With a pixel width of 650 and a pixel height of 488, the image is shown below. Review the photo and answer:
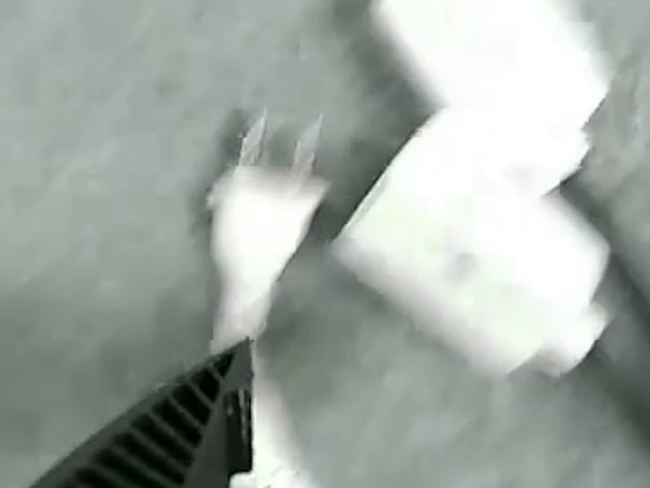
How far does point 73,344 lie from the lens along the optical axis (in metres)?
0.203

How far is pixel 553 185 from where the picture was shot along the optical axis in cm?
17.5

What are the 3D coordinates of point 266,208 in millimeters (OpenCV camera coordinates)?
(-14, -8, 190)

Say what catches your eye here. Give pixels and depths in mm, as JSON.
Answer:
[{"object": "small white plug", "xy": [260, 223], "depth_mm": 192}]

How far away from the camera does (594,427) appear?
0.190 m

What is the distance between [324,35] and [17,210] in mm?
89

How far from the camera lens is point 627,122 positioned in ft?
0.623

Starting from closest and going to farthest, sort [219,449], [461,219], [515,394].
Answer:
[219,449], [461,219], [515,394]

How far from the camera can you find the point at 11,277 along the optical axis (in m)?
0.205

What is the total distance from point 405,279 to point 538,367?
3.8 centimetres

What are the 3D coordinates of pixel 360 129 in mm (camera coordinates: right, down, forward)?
(8, -27, 196)

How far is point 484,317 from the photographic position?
181mm

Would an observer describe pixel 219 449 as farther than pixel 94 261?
No

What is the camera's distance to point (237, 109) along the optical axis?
0.199m

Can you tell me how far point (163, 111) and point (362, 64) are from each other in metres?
0.050

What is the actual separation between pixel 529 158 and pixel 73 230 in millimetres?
111

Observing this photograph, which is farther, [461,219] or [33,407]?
[33,407]

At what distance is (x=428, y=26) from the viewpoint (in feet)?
0.577
